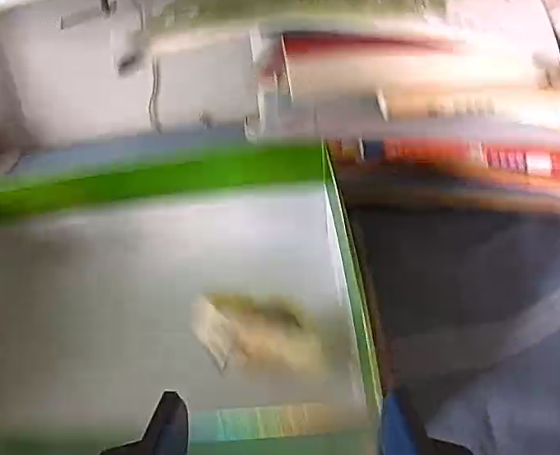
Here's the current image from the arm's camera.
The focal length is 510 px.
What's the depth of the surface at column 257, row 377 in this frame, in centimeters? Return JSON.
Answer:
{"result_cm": 26.3}
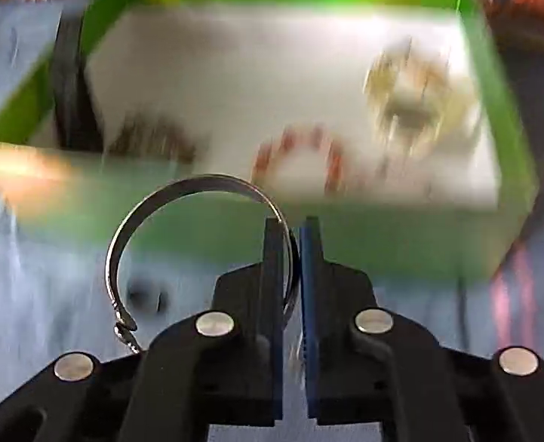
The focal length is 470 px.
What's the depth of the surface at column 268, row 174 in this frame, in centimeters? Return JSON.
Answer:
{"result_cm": 27.9}
